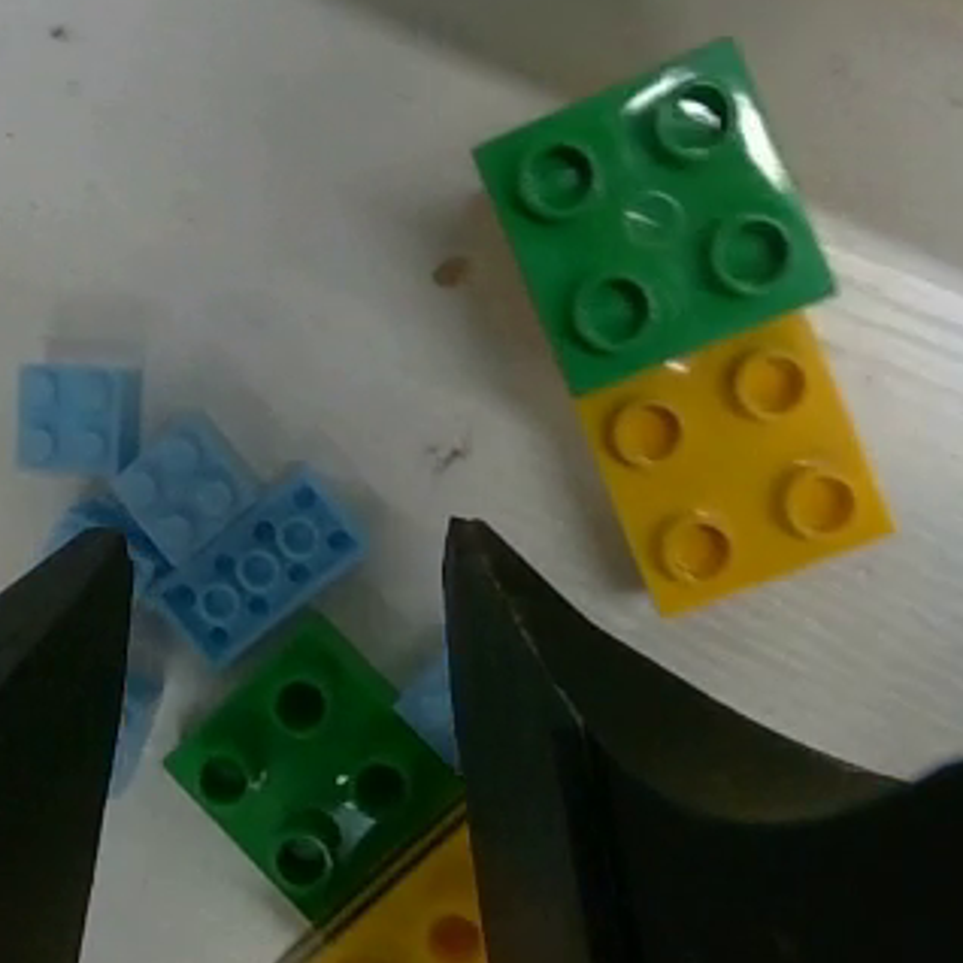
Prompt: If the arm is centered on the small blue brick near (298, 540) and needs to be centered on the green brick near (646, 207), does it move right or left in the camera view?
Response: Right.

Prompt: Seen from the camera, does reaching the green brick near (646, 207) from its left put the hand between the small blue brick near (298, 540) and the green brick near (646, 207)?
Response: Yes.

